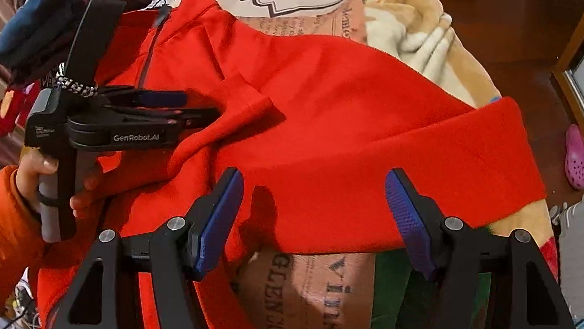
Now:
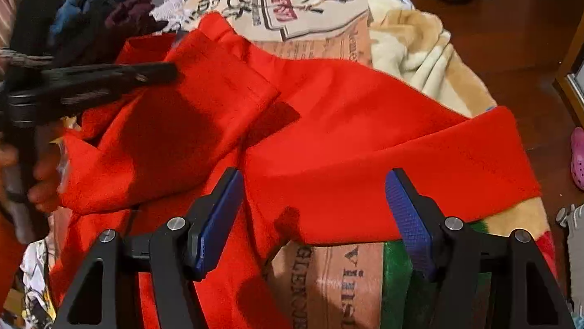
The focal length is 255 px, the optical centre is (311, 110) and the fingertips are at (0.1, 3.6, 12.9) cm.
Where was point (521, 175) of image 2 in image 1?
[527, 174]
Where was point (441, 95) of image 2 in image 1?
[443, 81]
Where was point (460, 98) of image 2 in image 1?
[463, 85]
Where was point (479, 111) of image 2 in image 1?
[483, 101]
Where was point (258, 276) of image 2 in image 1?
[227, 285]
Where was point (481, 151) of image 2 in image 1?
[486, 146]
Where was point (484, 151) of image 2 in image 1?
[490, 146]
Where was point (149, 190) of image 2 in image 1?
[122, 182]
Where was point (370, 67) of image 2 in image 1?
[365, 45]
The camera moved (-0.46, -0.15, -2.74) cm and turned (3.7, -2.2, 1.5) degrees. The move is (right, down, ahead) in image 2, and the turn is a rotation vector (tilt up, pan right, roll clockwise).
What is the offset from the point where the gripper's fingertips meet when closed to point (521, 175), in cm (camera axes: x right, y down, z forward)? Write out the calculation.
Same point in image 1: (527, 174)
Lens distortion: too large to triangulate
Depth by eye ≈ 16.2 cm
Right of the camera ≈ 18.6 cm
Down from the camera ≈ 5.8 cm
From the fingertips = (right, down, depth) - fingertips = (18.6, 5.8, 16.2) - (0.1, 3.6, 12.9) = (18.5, 2.2, 3.3) cm
Between the fingers? no
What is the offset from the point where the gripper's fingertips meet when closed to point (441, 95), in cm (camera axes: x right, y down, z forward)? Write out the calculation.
Same point in image 1: (443, 81)
Lens distortion: too large to triangulate
Depth by eye ≈ 23.1 cm
Right of the camera ≈ 13.1 cm
Down from the camera ≈ -1.4 cm
From the fingertips = (right, down, depth) - fingertips = (13.1, -1.4, 23.1) - (0.1, 3.6, 12.9) = (13.0, -5.0, 10.2) cm
Between the fingers? no
